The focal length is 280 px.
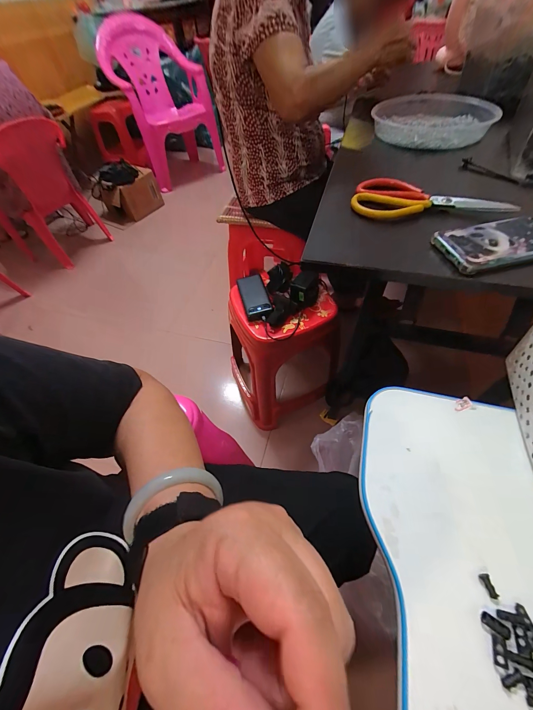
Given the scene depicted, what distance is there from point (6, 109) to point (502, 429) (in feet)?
8.46

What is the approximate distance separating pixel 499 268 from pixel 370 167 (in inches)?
16.68

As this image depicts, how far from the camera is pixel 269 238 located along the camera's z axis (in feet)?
3.28

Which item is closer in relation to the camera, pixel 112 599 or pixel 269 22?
pixel 112 599

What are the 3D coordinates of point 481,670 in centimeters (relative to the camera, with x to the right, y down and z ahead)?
(16.3, 23.9, 20.9)

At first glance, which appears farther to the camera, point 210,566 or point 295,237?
point 295,237

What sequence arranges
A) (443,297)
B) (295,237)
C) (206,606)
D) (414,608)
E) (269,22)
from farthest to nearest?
(295,237)
(269,22)
(443,297)
(414,608)
(206,606)

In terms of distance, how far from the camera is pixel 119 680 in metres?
0.18

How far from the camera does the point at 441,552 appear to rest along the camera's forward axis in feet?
0.84

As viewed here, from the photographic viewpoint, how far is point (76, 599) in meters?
0.18

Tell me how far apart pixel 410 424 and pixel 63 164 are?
2.58 m

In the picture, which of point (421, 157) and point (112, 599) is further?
point (421, 157)

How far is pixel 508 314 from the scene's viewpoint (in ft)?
1.65

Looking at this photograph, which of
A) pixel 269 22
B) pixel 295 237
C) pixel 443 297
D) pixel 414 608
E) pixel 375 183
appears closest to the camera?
pixel 414 608

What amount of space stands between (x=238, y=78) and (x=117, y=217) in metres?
1.98

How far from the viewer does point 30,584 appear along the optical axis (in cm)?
16.7

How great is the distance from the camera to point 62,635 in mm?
167

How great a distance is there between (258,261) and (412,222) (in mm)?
894

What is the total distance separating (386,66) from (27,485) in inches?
44.80

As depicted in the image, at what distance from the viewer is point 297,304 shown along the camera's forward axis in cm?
72.1

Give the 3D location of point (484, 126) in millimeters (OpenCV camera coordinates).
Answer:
(439, -459, 555)

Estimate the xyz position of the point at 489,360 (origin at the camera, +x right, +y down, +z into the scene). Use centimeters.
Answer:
(45.4, 1.0, 56.2)

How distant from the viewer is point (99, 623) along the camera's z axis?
0.600 feet
